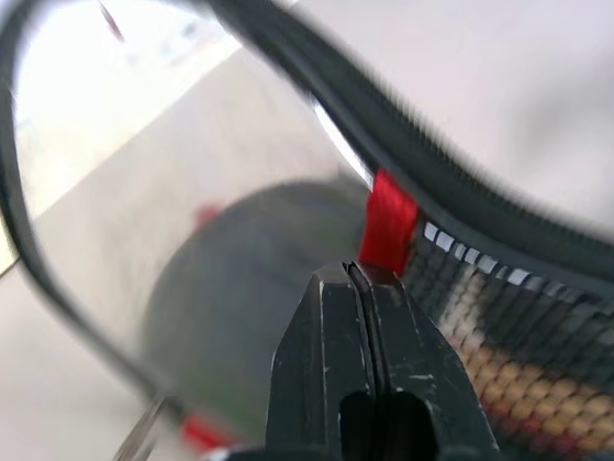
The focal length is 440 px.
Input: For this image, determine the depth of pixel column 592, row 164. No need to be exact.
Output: 10 inches
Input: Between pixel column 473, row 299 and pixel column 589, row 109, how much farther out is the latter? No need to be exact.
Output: 8 inches
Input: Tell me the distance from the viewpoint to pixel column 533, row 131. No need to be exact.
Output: 12 inches
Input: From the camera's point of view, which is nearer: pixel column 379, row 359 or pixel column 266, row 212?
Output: pixel column 379, row 359
